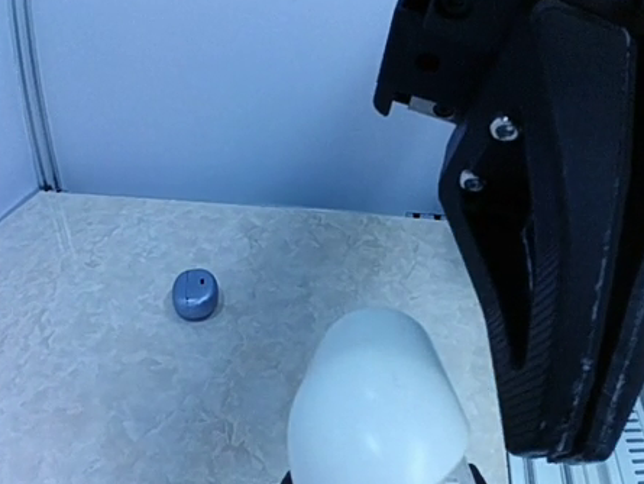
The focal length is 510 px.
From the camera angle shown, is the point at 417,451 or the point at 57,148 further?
the point at 57,148

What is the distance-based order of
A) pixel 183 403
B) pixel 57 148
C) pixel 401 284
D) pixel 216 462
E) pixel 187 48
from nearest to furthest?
pixel 216 462, pixel 183 403, pixel 401 284, pixel 187 48, pixel 57 148

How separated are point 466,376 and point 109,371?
0.32 m

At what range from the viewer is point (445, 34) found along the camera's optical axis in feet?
0.34

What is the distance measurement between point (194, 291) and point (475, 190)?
42.1cm

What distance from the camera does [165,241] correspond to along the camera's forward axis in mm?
632

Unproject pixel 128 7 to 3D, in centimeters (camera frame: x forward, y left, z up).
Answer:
(67.4, 29.6, 34.4)

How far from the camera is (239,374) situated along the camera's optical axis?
1.428 ft

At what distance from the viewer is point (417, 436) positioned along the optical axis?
0.07 m

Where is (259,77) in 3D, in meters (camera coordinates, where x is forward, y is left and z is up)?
(0.695, 0.091, 0.231)

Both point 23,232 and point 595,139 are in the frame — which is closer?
point 595,139

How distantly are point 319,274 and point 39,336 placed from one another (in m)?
0.31

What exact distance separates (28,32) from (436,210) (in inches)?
28.72

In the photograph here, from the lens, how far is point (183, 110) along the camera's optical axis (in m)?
0.74

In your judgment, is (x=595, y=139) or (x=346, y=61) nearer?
(x=595, y=139)

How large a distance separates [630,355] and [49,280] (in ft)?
2.03

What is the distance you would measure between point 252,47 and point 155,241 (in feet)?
0.97

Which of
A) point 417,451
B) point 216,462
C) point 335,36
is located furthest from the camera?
point 335,36

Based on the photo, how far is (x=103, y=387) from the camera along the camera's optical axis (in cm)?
41.8

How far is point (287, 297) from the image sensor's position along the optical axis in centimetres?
52.9

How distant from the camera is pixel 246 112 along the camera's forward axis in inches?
28.55

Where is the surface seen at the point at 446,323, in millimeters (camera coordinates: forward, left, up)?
(486, -121, -80)

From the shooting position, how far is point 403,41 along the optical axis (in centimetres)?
11.1
